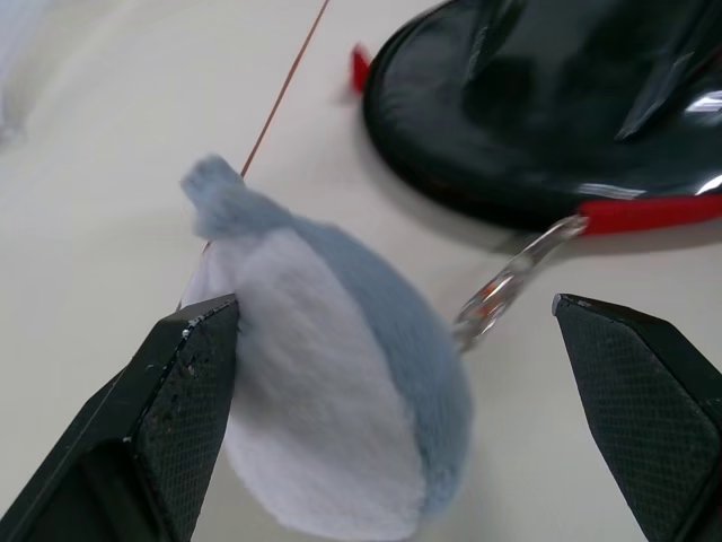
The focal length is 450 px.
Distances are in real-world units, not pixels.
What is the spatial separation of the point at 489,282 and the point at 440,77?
0.396 feet

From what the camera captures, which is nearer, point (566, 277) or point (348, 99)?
point (566, 277)

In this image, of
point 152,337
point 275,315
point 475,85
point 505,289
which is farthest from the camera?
point 475,85

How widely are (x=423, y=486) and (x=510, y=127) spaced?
6.52 inches

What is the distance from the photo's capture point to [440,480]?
0.087 meters

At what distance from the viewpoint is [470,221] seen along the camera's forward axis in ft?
0.606

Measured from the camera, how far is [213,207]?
109 mm

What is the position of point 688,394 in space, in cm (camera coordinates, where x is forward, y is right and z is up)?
(6.1, 4.5, -1.7)

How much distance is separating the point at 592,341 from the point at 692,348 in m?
0.019

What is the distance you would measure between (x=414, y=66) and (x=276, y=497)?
21.6 cm

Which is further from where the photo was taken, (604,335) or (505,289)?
(505,289)

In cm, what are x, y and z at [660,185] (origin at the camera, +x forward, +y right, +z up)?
(16.6, 11.3, 3.3)

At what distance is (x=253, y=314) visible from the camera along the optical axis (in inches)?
3.70

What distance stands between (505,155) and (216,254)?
0.440 ft

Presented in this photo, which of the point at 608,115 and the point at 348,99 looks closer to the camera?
the point at 608,115

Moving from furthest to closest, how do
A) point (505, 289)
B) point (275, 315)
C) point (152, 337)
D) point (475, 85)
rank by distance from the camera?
1. point (475, 85)
2. point (505, 289)
3. point (275, 315)
4. point (152, 337)

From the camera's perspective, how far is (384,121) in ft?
0.710

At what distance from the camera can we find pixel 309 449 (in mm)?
91

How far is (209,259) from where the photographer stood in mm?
109

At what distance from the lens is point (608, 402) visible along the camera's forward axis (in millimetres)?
80

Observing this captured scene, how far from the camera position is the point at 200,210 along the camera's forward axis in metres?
0.113

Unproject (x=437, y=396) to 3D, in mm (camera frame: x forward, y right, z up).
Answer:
(87, 15, -24)

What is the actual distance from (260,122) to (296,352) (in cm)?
19.1
